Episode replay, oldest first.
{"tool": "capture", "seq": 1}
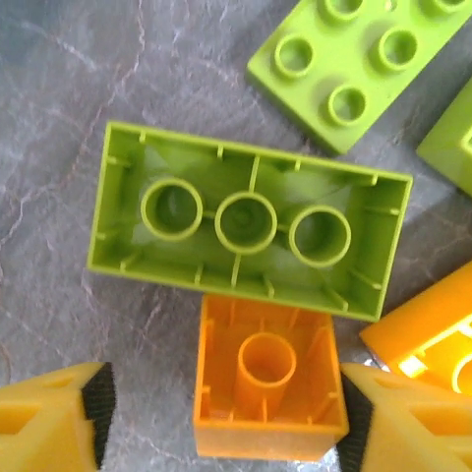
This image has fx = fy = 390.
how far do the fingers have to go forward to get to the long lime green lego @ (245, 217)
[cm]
Around 2.2 centimeters forward.
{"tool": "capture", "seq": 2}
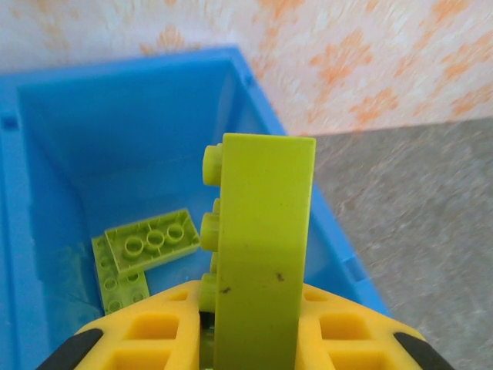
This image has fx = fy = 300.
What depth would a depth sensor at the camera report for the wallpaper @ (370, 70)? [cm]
The wallpaper @ (370, 70) sits about 28.0 centimeters away.
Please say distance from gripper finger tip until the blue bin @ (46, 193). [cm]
13.9 centimeters from the fingertips.
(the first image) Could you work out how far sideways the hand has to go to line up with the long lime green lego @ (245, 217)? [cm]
It comes to 0.6 centimeters right.
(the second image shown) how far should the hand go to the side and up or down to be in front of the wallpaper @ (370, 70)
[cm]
Move 11.4 centimeters right and 4.7 centimeters up to align with the wallpaper @ (370, 70).
